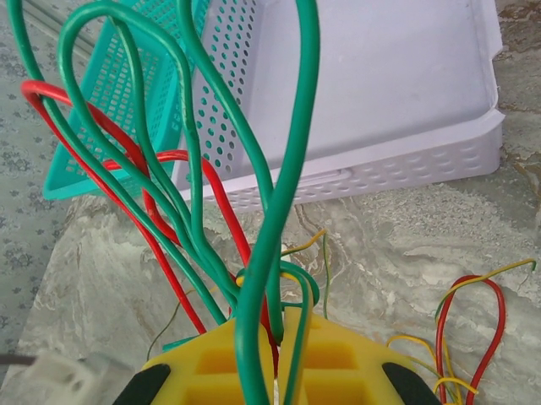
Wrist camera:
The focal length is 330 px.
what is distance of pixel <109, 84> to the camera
The camera is 51.5 cm from pixel <109, 84>.
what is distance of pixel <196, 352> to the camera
The camera is 6.9 cm from pixel <196, 352>.
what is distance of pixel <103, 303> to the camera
The camera is 45.2 cm from pixel <103, 303>.
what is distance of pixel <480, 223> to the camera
The camera is 21.6 cm from pixel <480, 223>.
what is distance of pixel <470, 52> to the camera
The camera is 25.4 cm from pixel <470, 52>.
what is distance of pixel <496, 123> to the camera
The camera is 15.2 cm from pixel <496, 123>.
